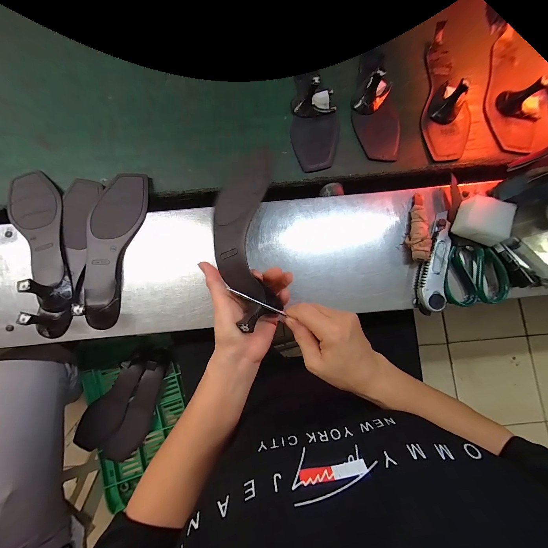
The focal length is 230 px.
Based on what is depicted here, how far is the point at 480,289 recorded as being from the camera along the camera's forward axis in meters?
0.364

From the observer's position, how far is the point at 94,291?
355mm

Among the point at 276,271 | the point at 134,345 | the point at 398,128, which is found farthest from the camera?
the point at 134,345

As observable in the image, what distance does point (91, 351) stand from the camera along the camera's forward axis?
0.553 meters

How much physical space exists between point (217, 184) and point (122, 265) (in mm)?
206

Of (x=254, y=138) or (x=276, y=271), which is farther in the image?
(x=254, y=138)

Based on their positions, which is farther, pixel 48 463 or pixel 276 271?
pixel 48 463

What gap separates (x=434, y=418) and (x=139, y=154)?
58.7 cm

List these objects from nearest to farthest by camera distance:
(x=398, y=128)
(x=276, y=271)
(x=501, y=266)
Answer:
(x=276, y=271)
(x=501, y=266)
(x=398, y=128)

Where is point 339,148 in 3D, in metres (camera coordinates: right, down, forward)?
(0.119, -0.227, 0.415)

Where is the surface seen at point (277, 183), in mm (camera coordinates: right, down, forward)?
(7, -162, 411)

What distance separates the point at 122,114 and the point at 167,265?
30.2cm

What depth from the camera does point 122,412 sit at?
1.759 ft

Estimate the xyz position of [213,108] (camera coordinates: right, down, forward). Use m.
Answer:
(-0.113, -0.308, 0.431)

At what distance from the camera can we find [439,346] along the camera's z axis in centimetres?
117.3

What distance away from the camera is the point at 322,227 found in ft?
1.253

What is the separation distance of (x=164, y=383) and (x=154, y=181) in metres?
0.458

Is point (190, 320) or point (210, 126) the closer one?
point (190, 320)

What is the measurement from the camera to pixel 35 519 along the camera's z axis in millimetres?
424

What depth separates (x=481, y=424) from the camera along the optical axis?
27.4 centimetres

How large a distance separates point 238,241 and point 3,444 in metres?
0.571

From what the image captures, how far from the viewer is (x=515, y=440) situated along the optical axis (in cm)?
27.1

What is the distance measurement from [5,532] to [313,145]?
2.818 feet
